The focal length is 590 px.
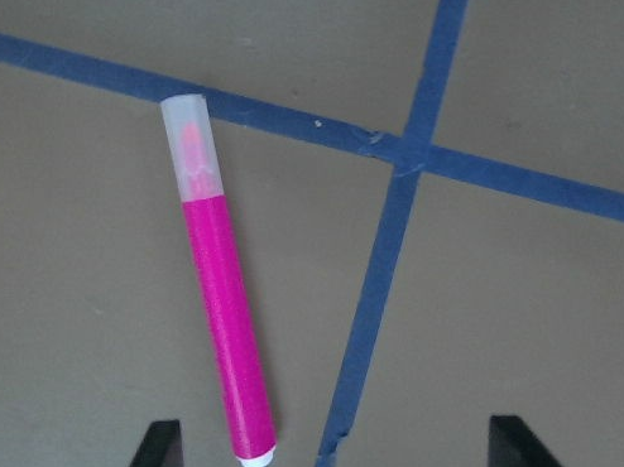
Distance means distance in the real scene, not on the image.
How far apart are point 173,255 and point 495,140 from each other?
0.401 ft

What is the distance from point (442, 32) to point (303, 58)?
0.050 meters

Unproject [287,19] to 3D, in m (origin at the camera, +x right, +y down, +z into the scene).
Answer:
(-0.009, -0.075, 0.205)

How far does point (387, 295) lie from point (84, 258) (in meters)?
0.111

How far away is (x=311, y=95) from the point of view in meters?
0.208

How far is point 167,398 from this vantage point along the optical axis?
0.707 ft

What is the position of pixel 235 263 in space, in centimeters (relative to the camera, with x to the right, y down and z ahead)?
(-2.7, 1.0, 20.5)

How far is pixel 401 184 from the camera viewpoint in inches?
8.32

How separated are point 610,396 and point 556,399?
0.020m

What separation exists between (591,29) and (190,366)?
7.37 inches

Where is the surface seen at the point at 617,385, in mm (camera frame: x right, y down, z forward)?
(112, 56, 221)

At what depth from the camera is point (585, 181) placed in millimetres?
214

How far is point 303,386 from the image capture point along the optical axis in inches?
8.53

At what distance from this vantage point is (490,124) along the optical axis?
0.211 meters

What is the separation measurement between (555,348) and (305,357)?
0.091 meters

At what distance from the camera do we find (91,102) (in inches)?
8.09

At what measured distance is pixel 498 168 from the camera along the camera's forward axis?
0.212 m

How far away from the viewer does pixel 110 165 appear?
20.8cm
